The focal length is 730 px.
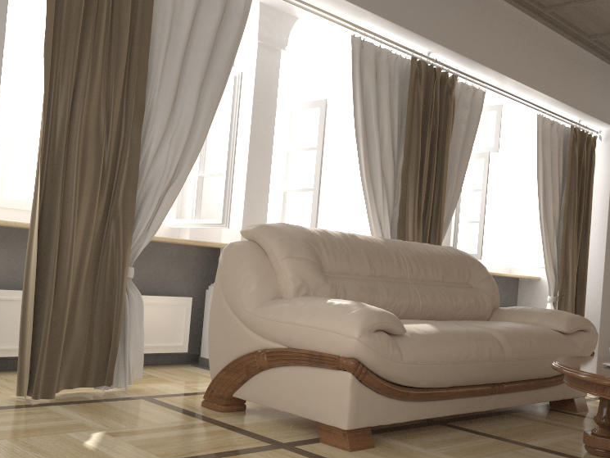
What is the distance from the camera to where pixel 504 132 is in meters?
7.55

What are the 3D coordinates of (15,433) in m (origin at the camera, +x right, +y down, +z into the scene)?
(-1.05, 0.74, 2.62)

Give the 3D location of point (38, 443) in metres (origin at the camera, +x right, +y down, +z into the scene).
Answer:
(-0.93, 0.74, 2.51)

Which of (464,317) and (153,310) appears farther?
(153,310)

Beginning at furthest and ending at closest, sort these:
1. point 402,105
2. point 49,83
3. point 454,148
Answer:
point 454,148, point 402,105, point 49,83

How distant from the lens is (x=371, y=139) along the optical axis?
4870 mm

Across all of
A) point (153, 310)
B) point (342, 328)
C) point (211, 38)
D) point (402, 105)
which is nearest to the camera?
point (342, 328)

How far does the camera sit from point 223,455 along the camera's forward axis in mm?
2539

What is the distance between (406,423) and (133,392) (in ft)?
4.42

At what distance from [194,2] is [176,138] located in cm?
72

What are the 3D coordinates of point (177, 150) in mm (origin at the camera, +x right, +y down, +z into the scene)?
(-661, -406, 3784)

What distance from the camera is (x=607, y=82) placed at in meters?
6.91

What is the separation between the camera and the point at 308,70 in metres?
5.16

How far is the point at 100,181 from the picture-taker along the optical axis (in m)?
3.43

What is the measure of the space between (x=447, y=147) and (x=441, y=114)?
0.81 ft

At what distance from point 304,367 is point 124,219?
1202mm

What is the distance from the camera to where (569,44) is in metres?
6.36

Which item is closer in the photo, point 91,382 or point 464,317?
point 91,382

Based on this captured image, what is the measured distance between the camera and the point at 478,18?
537 centimetres

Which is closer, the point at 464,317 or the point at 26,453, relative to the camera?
the point at 26,453

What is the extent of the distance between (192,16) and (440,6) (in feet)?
6.58

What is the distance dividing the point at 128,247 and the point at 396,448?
160 cm

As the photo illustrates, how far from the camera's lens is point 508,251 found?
25.1 feet
